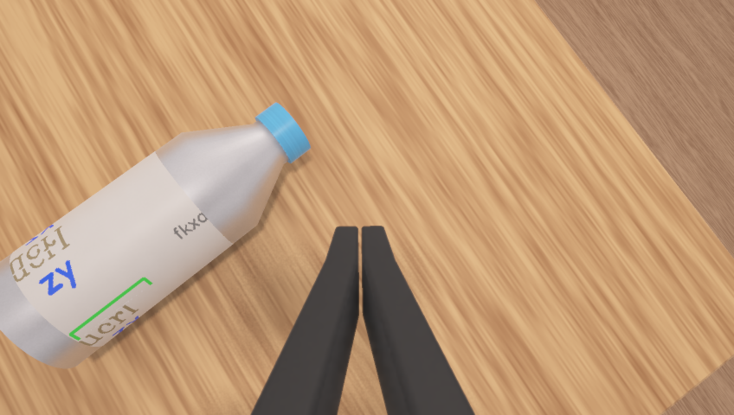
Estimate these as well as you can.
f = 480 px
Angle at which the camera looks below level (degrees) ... 77
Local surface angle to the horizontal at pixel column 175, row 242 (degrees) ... 40
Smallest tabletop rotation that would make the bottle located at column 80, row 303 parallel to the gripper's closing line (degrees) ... 39
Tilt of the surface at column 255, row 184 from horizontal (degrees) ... 56
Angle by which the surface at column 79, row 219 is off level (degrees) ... 32
